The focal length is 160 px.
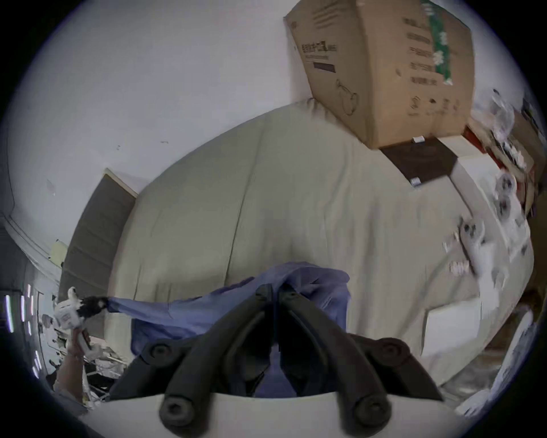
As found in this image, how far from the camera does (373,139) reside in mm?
373

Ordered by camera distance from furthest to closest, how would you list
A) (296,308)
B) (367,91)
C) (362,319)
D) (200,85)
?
(200,85)
(367,91)
(362,319)
(296,308)

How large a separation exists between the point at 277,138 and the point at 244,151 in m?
0.143

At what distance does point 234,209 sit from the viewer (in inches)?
17.46

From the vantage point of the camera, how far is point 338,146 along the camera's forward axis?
43.6 cm

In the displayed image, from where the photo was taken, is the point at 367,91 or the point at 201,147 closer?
the point at 367,91

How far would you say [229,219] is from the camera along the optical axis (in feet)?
1.420

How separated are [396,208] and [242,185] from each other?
42.3cm

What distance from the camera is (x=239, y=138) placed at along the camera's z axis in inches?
27.48

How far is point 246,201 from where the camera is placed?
444mm

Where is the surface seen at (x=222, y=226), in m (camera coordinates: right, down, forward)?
(-0.141, 0.020, 0.429)

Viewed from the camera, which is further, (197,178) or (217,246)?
(197,178)

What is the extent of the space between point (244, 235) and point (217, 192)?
22.1 centimetres

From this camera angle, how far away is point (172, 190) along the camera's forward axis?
0.694m

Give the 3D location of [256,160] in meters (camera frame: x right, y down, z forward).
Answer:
(-0.058, -0.201, 0.532)

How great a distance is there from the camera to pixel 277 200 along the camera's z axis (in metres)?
0.403

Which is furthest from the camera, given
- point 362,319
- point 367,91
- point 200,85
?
point 200,85

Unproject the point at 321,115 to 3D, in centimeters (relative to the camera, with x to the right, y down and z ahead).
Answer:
(20.3, -44.1, 57.4)

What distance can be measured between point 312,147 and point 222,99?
629 millimetres

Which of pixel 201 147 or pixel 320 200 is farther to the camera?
pixel 201 147

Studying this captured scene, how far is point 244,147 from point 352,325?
0.679m

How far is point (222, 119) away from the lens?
800 mm

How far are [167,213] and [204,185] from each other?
0.219 meters
